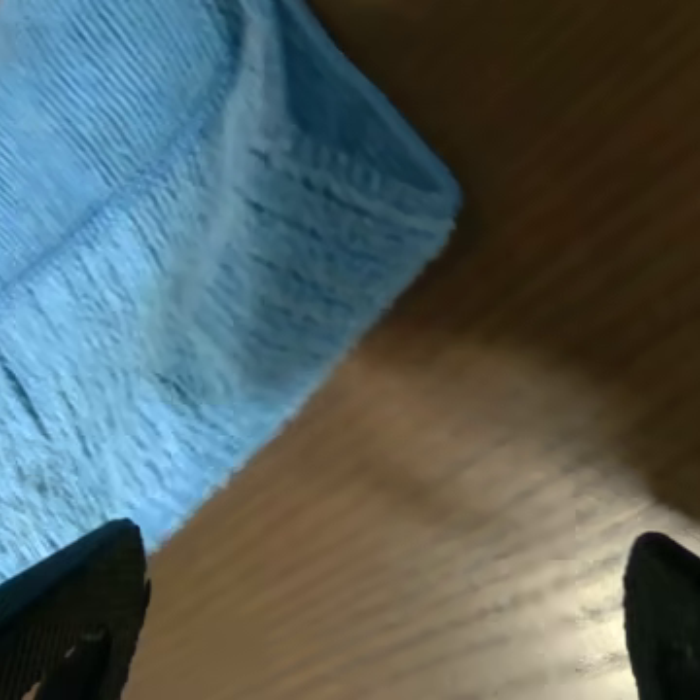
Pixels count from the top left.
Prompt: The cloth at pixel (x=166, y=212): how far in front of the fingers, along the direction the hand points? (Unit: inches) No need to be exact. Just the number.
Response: 3

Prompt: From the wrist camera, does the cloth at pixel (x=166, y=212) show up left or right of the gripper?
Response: left

